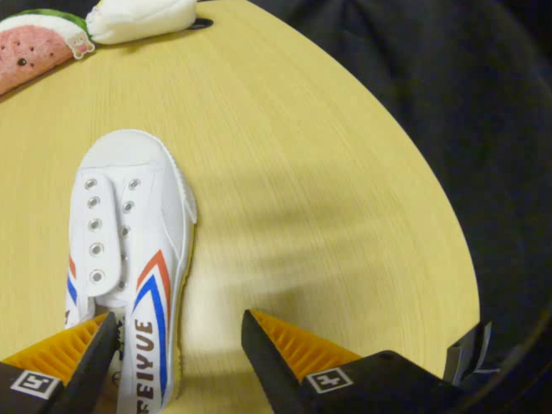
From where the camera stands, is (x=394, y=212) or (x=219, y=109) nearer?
(x=394, y=212)

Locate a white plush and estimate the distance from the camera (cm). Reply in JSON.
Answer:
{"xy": [145, 7], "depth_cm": 23.1}

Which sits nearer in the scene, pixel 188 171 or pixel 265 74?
pixel 188 171

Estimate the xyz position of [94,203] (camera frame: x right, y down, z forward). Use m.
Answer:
(-0.107, -0.002, 0.136)

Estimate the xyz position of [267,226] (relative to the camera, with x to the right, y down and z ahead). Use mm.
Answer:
(-6, 15, 185)

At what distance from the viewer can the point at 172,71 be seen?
0.27 meters

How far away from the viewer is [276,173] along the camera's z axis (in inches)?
8.11

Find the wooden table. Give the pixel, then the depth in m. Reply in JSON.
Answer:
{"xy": [310, 168], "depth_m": 0.210}

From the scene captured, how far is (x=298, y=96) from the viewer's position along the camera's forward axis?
0.25 m

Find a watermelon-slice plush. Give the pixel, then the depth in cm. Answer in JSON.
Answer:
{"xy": [10, 59], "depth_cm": 18.1}

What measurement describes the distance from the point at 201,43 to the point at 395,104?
1.669 feet

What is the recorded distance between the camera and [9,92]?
0.777 feet

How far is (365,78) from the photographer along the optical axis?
25.24 inches

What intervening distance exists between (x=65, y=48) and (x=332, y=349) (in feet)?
1.62

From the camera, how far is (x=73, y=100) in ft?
0.79

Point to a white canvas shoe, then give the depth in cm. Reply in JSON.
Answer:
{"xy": [129, 244], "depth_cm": 13.3}

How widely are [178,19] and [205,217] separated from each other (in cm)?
33.7

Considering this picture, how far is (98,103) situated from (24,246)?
0.669ft

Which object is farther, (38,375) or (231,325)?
(231,325)

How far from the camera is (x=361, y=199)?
20.3 cm

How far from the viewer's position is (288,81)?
26.5 centimetres
